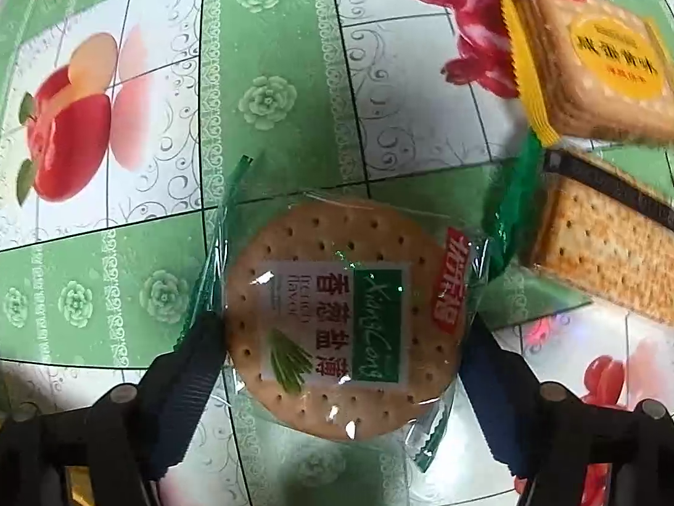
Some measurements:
The span of the green label from edge to edge is 1.3 centimetres.
Comparing how far the green label and the round table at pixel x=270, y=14 are from the camera, the nearer is the green label.
As the crow flies, the green label at pixel x=378, y=326 to the round table is 12.7 centimetres.
